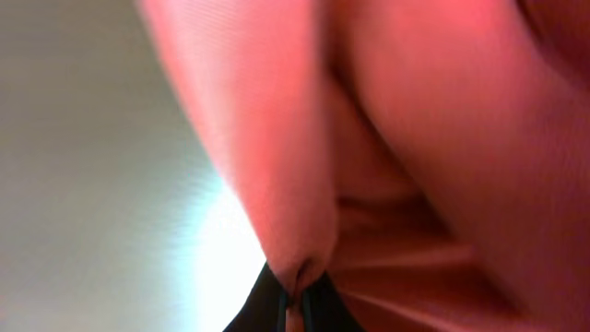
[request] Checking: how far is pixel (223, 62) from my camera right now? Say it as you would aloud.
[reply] Twelve centimetres.
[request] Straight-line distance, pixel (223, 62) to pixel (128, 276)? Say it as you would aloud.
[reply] Twelve centimetres.
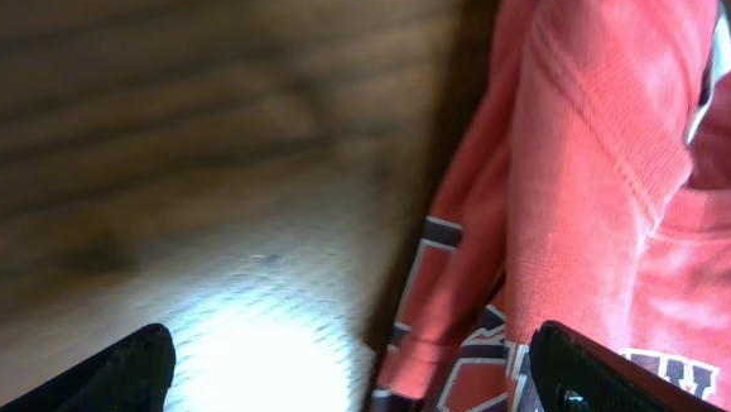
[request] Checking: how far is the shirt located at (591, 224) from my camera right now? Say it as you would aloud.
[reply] Twelve centimetres.
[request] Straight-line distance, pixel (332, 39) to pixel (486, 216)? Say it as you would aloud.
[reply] Eight centimetres.
